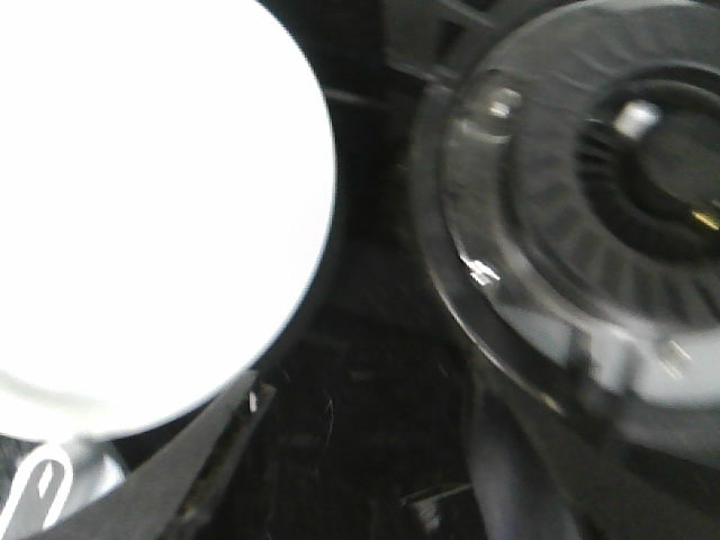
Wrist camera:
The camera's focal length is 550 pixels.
Is distance camera to the point at (x=421, y=201) smaller than 9 cm?
no
Tell me the distance from the viewpoint to the point at (x=347, y=342). Tell me briefly.
Roughly 21.1 cm from the viewpoint.
Can you measure the point at (x=272, y=417) to the point at (x=41, y=137)? Tell me briefly.
roughly 14.9 cm
Would you say the point at (x=41, y=137) or the point at (x=604, y=128) is farther from the camera? Tell me briefly.
The point at (x=41, y=137) is deeper.
The point at (x=48, y=379) and the point at (x=604, y=128): distance? Tell me briefly.
roughly 21.8 cm
